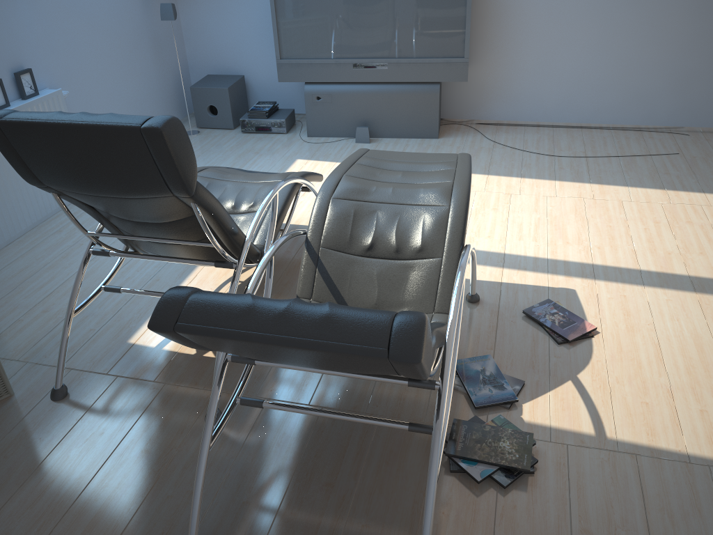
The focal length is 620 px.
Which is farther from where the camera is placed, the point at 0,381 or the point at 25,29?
the point at 25,29

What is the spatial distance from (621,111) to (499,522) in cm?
447

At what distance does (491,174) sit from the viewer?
4788mm

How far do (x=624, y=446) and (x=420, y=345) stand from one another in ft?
4.44

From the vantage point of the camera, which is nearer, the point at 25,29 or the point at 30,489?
the point at 30,489

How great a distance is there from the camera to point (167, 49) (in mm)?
5925

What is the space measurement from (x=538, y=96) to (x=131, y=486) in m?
4.77

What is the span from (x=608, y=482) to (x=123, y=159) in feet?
6.87

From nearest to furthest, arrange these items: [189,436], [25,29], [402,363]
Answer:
[402,363], [189,436], [25,29]

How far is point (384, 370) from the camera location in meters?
1.65

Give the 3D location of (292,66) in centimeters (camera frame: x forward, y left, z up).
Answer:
(549, 57, 178)

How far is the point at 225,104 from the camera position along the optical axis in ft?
19.4

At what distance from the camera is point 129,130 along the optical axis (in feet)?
6.82

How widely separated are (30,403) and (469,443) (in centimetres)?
192

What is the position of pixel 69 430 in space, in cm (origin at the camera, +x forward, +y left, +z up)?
(259, 120, -68)

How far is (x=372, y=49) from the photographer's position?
5311mm

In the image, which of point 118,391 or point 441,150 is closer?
point 118,391

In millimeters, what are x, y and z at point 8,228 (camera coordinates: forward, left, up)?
(4088, 2303, 256)

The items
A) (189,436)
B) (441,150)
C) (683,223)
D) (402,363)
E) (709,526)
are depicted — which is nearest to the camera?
(402,363)

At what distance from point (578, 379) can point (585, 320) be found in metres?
0.43

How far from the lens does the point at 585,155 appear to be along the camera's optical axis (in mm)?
5043

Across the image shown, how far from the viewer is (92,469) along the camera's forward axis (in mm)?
2402

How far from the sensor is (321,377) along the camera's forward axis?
2808 millimetres
